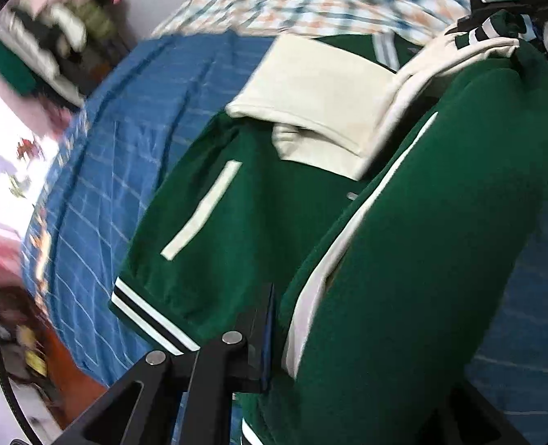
Give the pixel coordinates of a green jacket. Not visible? Then just say 'missing'.
column 247, row 232

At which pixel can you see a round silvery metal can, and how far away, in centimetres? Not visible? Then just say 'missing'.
missing

Point to a striped hem, then give the depth in centimetres. Not visible? Then just say 'missing'.
column 153, row 314, 26 centimeters

What's the range from the camera to the surface at column 236, row 364 (centimetres)? Roughly is fine. Number only.
7

